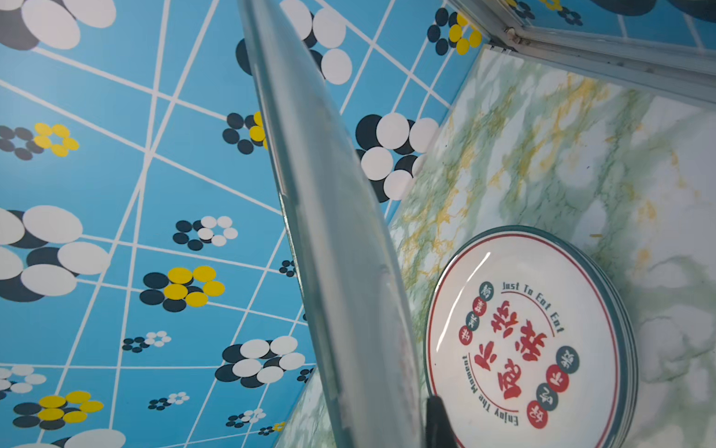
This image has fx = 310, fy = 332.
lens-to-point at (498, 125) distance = 364mm.
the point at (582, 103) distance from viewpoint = 271mm.
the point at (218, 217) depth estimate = 528mm.
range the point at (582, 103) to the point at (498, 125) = 102mm.
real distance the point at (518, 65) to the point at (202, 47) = 380mm.
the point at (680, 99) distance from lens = 201mm.
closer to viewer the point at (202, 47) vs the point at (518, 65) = The point at (518, 65).
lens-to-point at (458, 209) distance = 396mm.
